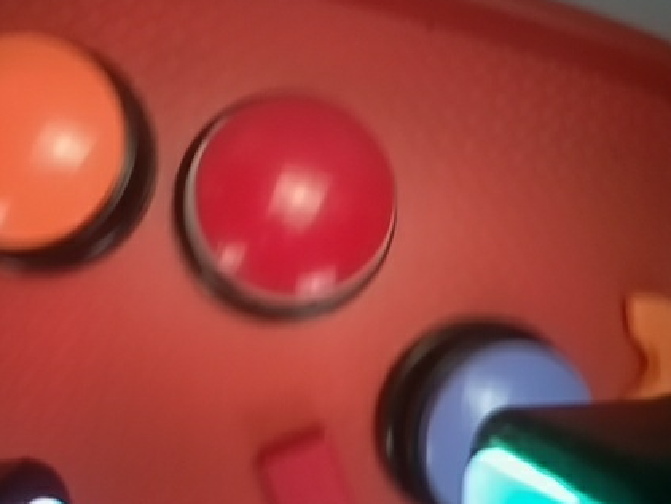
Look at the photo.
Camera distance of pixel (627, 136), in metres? 0.256 m from the camera.
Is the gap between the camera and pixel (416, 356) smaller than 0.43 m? Yep.
